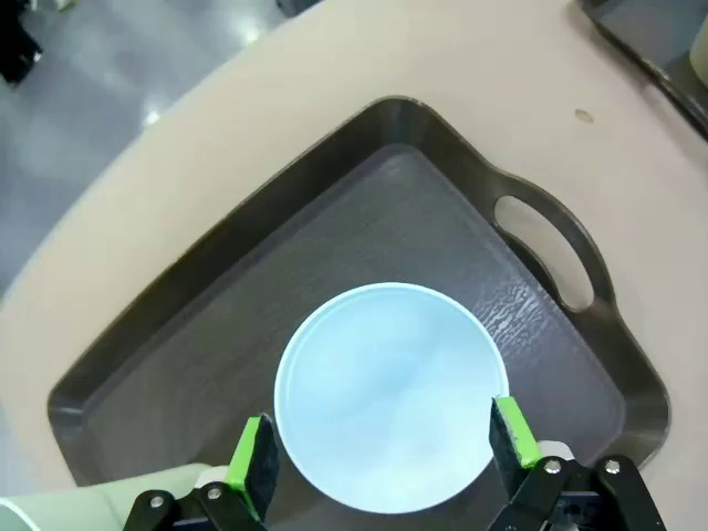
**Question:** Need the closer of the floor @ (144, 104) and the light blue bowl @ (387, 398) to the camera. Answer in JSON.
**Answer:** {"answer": "light blue bowl"}

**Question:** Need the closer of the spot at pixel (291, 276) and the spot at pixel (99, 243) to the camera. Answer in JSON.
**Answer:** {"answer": "spot at pixel (291, 276)"}

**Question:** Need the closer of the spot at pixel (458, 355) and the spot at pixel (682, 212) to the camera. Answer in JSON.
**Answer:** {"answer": "spot at pixel (458, 355)"}

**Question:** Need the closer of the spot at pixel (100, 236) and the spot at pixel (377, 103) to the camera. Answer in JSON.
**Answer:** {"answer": "spot at pixel (377, 103)"}

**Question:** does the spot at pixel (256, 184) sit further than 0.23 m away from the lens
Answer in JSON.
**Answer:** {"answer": true}

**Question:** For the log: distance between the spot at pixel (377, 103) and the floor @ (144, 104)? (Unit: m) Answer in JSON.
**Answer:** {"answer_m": 1.693}

